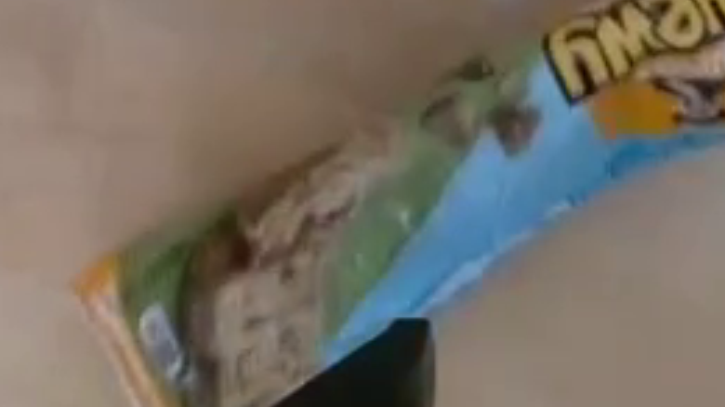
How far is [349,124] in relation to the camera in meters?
0.145

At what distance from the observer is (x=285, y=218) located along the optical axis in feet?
0.477

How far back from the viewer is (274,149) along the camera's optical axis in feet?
0.482

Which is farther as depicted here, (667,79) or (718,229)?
(718,229)

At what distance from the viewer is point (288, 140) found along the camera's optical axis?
14.6cm

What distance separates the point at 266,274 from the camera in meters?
0.145

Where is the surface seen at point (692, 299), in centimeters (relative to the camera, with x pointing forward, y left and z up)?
(15.4, -5.9, -1.7)

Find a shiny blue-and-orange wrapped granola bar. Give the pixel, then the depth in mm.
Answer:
(500, 154), 132 mm

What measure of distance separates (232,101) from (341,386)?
0.228ft

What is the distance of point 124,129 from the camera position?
147 mm

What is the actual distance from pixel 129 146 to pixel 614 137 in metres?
0.074

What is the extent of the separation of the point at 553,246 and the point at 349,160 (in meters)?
0.038

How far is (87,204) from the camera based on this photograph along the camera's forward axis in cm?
15.1

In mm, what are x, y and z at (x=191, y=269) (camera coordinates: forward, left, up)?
(150, 26, -10)

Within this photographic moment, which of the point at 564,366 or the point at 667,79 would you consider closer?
the point at 667,79

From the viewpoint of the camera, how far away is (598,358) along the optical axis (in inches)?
6.26
